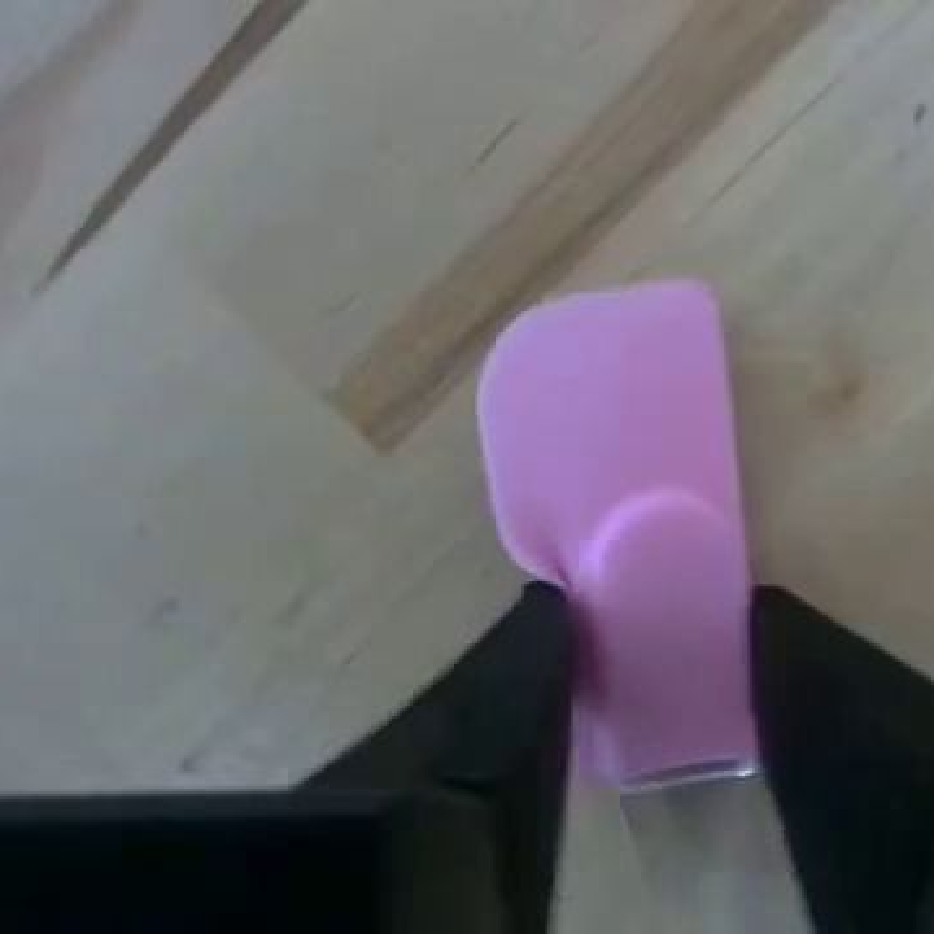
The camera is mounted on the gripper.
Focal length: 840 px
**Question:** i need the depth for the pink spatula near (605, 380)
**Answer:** Around 4.0 in.

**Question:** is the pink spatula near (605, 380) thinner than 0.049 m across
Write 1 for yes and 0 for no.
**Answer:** 1

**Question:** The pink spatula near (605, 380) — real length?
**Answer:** Roughly 2.4 in.

